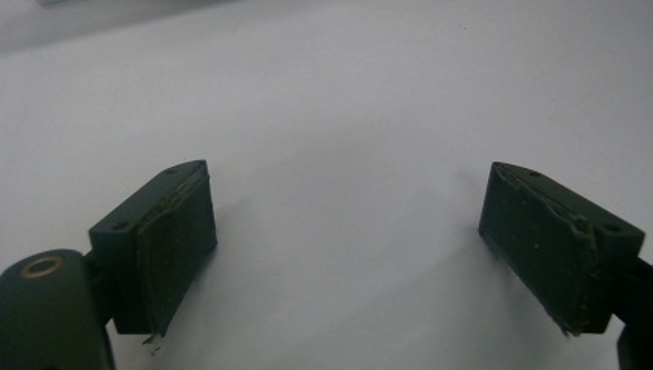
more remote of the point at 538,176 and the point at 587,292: the point at 538,176
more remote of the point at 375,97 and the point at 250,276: the point at 375,97
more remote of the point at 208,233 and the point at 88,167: the point at 88,167
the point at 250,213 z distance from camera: 4.3 in
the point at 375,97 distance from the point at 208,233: 3.4 in
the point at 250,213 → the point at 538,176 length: 3.2 in
